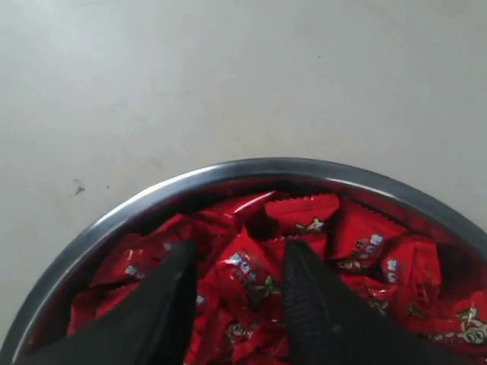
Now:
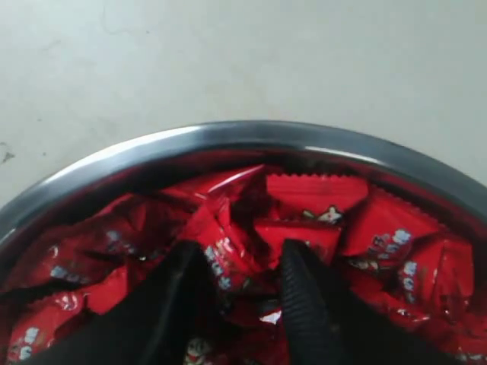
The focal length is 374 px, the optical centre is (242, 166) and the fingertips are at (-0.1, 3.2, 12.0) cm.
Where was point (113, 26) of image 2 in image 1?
[160, 88]
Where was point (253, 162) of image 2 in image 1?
[267, 188]
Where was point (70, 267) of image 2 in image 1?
[139, 267]
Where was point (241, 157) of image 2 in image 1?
[257, 184]
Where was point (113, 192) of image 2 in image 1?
[166, 213]
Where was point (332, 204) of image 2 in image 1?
[315, 216]
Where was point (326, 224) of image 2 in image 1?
[313, 232]
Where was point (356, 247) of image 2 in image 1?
[343, 250]
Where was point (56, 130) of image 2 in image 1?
[116, 168]
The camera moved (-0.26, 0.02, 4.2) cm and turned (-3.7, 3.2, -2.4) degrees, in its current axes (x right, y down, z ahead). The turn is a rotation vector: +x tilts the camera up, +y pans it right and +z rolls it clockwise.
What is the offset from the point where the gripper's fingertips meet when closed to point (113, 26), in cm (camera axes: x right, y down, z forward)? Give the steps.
In image 1: (160, 88)
Lens distortion: small
Without the rotation = (160, 88) rotated by (3.7, -3.2, 2.4) degrees = (140, 57)
Shift in y = 57 - 26 = 31 px
Pixels from centre = 57 - 166 = -109 px
Depth = (focal length · move down - pixels from centre · move ahead) / shift = (374 · 0.02 - (-109) · 4.2) / 31 = (7.48 - (-457.8)) / 31 = 465.28 / 31 = 15.0 cm
Right of the camera = (x - centre x) · depth / focal length = (113 - 242) · 15.0 / 374 = -5.2 cm
Down from the camera = (y - centre y) · depth / focal length = (26 - 166) · 15.0 / 374 = -5.6 cm
From the fingertips = (right, down, depth) - fingertips = (-5.2, -5.6, 15.0) - (-0.1, 3.2, 12.0) = (-5.1, -8.8, 3.0) cm
Between the fingers? no
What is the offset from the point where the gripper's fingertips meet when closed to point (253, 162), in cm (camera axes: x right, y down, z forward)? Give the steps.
In image 1: (267, 188)
Lens distortion: small
Without the rotation = (267, 188) rotated by (3.7, -3.2, 2.4) degrees = (246, 164)
Shift in x = 246 - 253 = -7 px, too small to triangulate
Depth by eye ≈ 11.6 cm
Right of the camera = (x - centre x) · depth / focal length = (253 - 242) · 11.6 / 374 = 0.3 cm
Down from the camera = (y - centre y) · depth / focal length = (162 - 166) · 11.6 / 374 = -0.1 cm
From the fingertips = (right, down, depth) - fingertips = (0.3, -0.1, 11.6) - (-0.1, 3.2, 12.0) = (0.4, -3.3, -0.4) cm
Between the fingers? no
